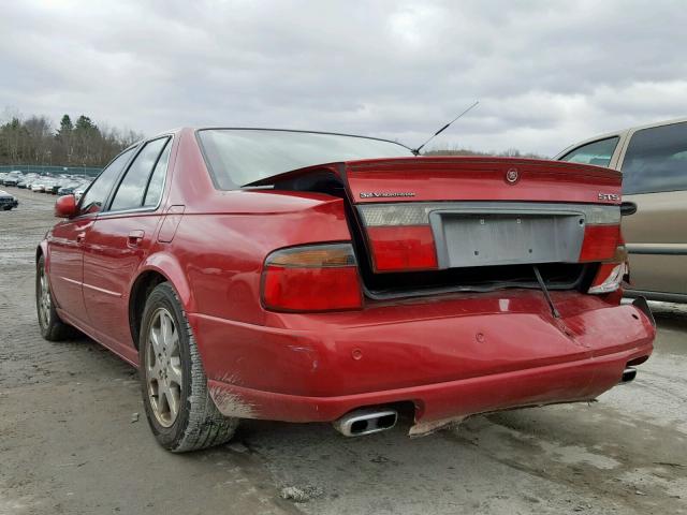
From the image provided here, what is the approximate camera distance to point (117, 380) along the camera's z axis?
153 inches

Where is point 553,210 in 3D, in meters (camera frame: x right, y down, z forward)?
(0.83, -0.18, 2.47)

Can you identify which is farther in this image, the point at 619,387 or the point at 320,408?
the point at 619,387

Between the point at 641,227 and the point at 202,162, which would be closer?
the point at 202,162

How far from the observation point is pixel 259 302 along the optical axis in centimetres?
212

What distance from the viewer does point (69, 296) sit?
4203 mm

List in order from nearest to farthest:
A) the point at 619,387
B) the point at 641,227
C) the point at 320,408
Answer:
the point at 320,408 < the point at 619,387 < the point at 641,227

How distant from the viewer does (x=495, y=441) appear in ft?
9.46

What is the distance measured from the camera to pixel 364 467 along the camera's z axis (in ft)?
8.57

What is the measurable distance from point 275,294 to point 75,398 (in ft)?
6.73

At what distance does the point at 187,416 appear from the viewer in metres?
2.57

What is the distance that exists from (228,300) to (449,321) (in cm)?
79

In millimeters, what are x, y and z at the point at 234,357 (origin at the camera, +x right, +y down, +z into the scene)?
(-391, 360, 2238)

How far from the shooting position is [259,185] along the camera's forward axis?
98.8 inches

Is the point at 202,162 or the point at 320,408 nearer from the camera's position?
the point at 320,408

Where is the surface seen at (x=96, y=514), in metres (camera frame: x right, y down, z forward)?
(-0.89, 0.93, 2.25)

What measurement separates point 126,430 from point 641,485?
2305 mm

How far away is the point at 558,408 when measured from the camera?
3350 mm

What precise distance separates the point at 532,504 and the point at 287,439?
1143 mm

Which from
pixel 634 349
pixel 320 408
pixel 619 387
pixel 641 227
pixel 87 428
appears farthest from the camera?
pixel 641 227

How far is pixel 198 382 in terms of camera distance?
2.51m

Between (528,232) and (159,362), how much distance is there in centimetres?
171

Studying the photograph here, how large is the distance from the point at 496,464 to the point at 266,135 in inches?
78.2
